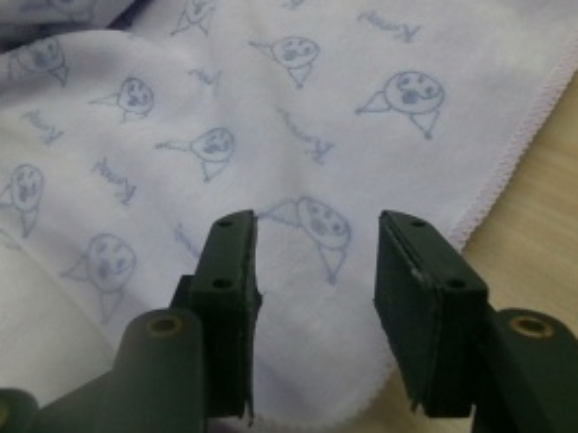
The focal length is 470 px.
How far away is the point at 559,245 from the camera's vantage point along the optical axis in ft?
0.430

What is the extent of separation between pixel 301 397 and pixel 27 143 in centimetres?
14.6

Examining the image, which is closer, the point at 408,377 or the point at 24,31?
the point at 408,377

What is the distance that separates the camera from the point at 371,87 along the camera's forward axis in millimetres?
163

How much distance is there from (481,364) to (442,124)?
88 mm

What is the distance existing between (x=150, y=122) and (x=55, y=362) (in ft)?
0.302

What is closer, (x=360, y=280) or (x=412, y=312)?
(x=412, y=312)

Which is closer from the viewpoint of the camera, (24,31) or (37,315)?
(37,315)

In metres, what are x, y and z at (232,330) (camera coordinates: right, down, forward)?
(-0.009, 0.017, 0.071)

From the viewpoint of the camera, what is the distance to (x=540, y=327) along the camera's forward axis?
0.070 meters

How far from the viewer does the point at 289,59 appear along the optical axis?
0.177 meters

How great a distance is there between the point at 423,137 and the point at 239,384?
0.096 metres

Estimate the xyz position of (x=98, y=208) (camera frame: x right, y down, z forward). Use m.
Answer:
(-0.061, -0.002, 0.149)

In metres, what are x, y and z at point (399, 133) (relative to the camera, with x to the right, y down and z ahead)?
(0.033, -0.025, 0.144)

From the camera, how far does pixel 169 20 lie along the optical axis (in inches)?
8.13

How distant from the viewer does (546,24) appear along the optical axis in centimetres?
16.2

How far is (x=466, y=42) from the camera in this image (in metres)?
0.164

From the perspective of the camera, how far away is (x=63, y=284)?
135 millimetres

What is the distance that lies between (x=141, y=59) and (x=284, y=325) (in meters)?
0.132

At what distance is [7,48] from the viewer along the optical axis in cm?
20.7

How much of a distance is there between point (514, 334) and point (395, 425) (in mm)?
55

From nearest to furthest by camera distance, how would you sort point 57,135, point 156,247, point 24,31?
point 156,247 → point 57,135 → point 24,31

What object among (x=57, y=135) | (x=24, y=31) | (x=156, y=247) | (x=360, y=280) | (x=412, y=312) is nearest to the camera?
(x=412, y=312)
